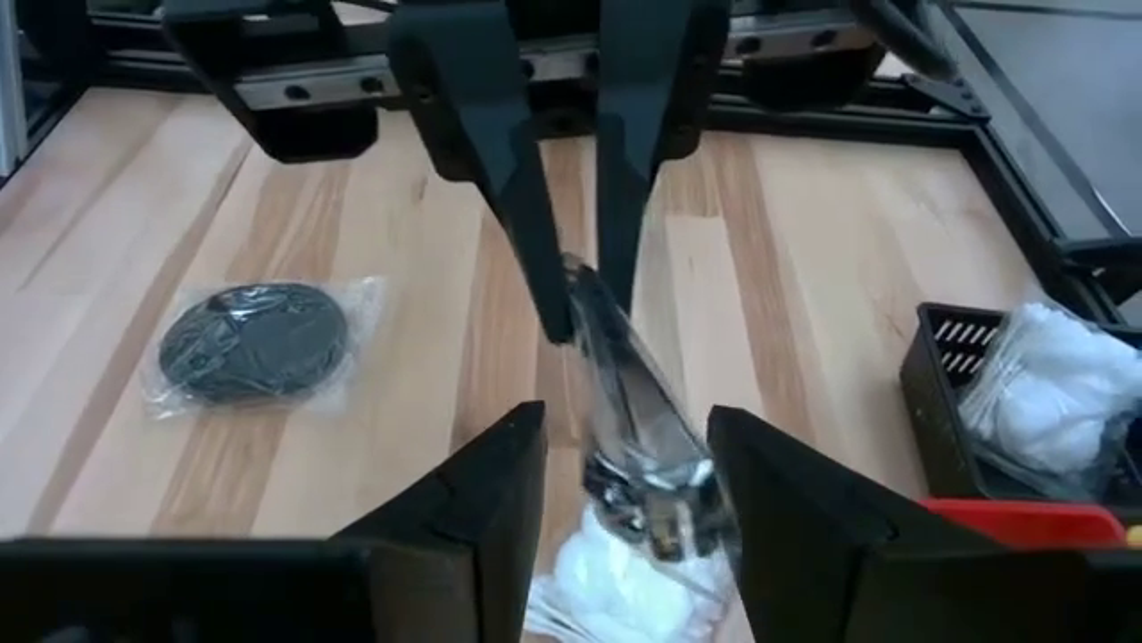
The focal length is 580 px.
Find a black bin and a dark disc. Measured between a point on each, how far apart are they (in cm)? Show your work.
Black bin: at (957, 331), depth: about 32.5 cm
Dark disc: at (256, 345), depth: about 31.1 cm
Gap in the image plane: about 39.0 cm
Depth gap = 32.5 - 31.1 = 1.4 cm
Total distance = sqrt(gap in the image plane^2 + depth gap^2) = sqrt(39.0^2 + 1.4^2) = 39.0 cm
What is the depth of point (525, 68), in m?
0.15
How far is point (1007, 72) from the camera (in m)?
2.32
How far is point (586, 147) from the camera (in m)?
0.46
